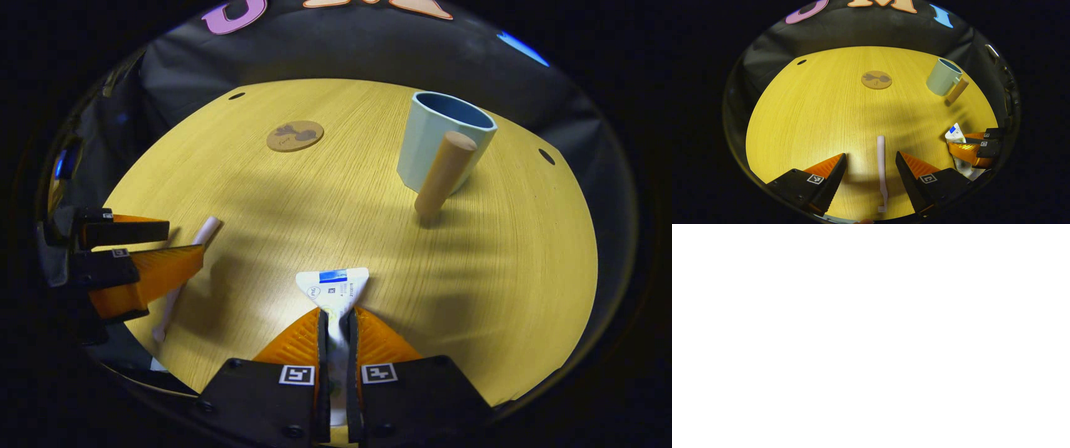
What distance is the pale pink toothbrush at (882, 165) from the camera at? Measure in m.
The camera is 0.132 m from the pale pink toothbrush at (882, 165).
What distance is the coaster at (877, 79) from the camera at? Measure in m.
The camera is 0.233 m from the coaster at (877, 79).
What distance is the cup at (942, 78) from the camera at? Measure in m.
The camera is 0.181 m from the cup at (942, 78).
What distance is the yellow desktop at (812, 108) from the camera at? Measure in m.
The camera is 0.185 m from the yellow desktop at (812, 108).
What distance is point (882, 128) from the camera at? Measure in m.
The camera is 0.171 m from point (882, 128).
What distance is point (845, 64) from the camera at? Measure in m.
The camera is 0.277 m from point (845, 64).
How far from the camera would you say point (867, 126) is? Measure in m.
About 0.171 m from the camera.
